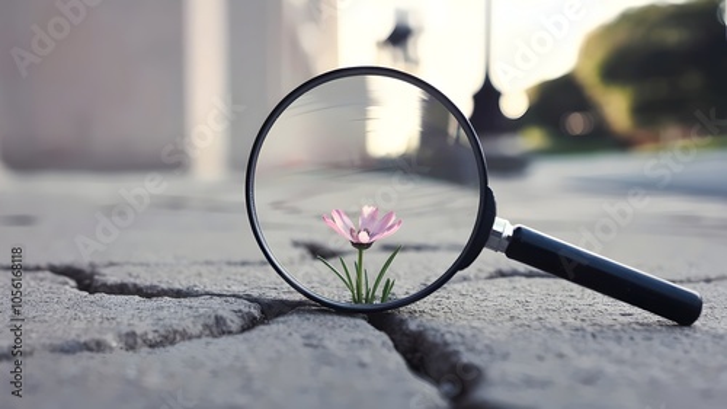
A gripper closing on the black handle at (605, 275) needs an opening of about 0.5 inches.
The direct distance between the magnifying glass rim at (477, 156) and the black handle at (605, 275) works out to 2.7 inches.
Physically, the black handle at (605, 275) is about 3.1 inches in length.
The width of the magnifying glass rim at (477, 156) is 3.9 inches.
